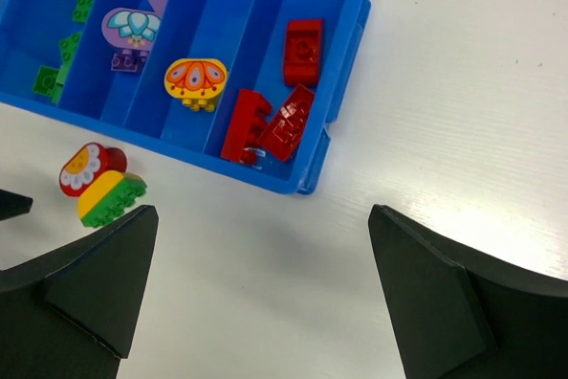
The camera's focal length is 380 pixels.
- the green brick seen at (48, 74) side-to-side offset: left 24.1 centimeters
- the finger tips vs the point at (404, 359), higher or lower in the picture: higher
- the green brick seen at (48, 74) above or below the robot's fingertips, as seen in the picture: above
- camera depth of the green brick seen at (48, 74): 41.6 centimeters
